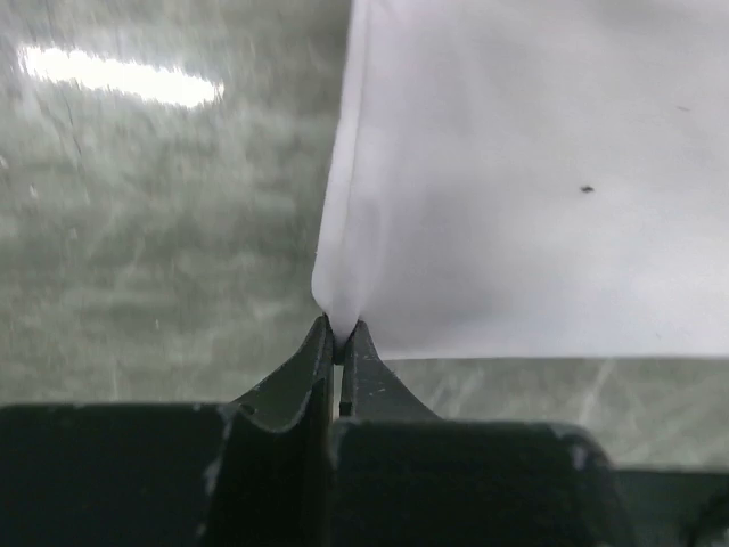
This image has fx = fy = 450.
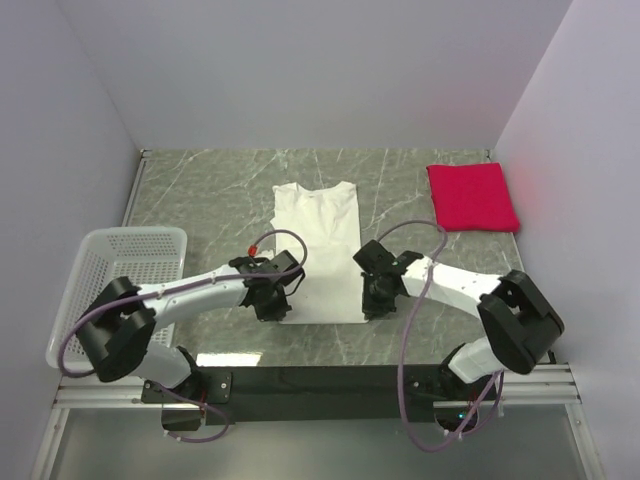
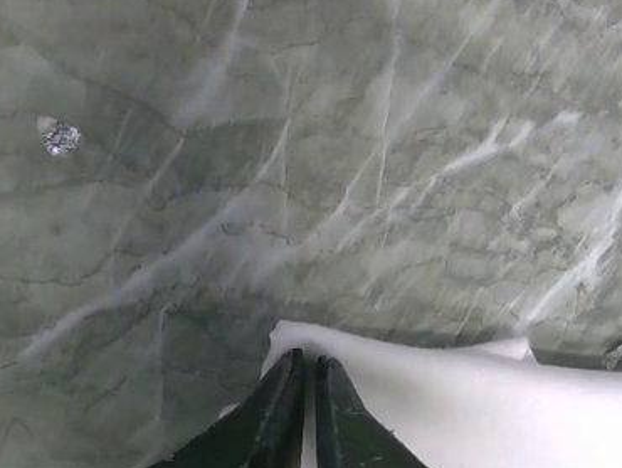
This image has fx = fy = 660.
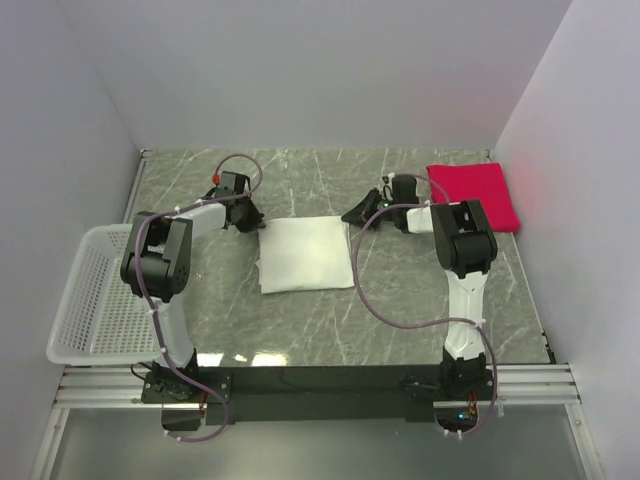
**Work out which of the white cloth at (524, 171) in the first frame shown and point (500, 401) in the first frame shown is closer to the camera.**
white cloth at (524, 171) in the first frame shown

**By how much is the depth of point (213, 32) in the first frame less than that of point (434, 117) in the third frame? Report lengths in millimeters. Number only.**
33

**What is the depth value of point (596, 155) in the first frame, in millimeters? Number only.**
141

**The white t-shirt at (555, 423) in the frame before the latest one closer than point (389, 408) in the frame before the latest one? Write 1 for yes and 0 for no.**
0

